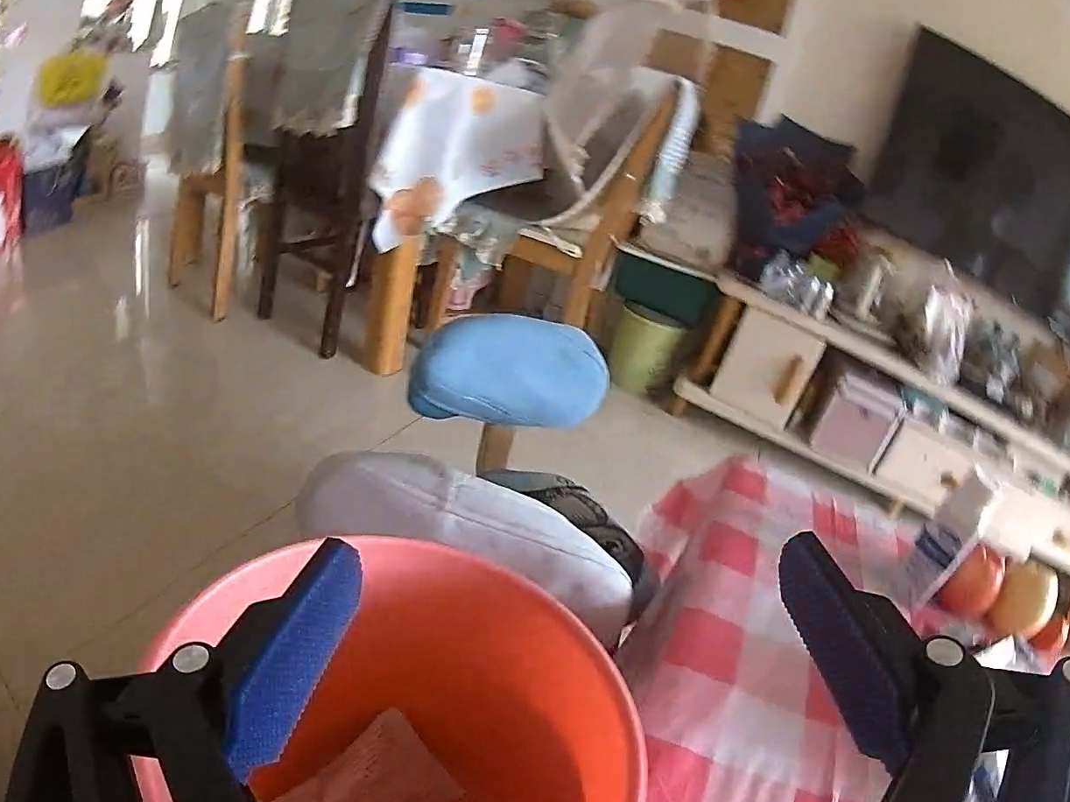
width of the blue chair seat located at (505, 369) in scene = 132 millimetres
